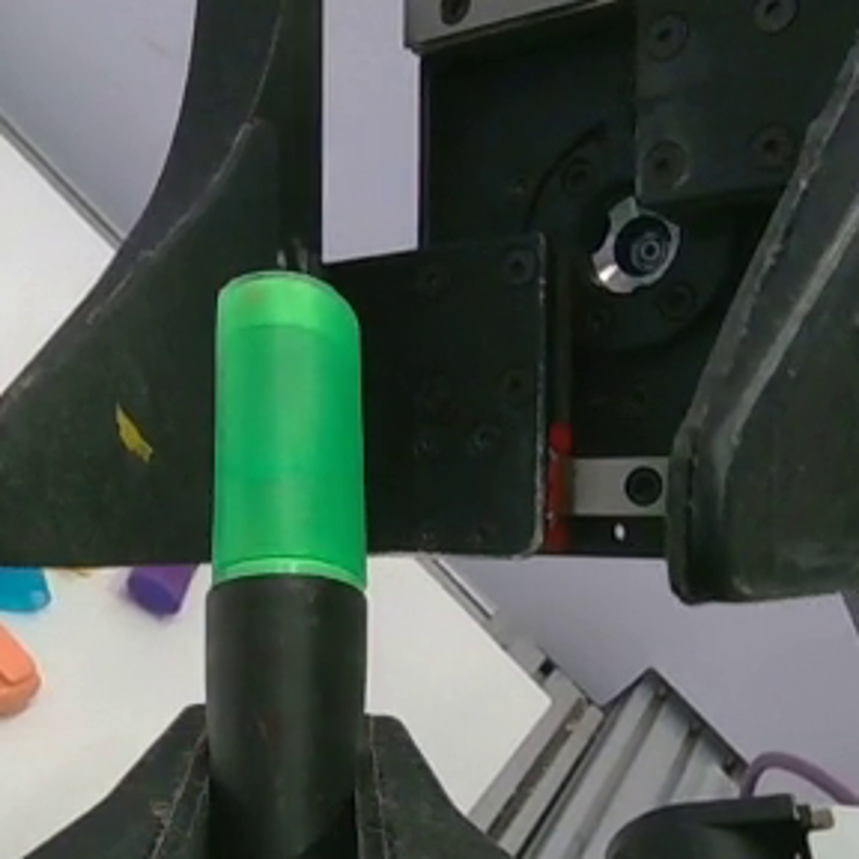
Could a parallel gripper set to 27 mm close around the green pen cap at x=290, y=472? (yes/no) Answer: Yes.
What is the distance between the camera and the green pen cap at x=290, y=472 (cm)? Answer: 11.9 cm or so.
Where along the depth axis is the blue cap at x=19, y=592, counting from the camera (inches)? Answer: Around 17.8 in.
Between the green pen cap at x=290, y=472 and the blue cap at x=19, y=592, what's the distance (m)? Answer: Best guess: 0.353 m.
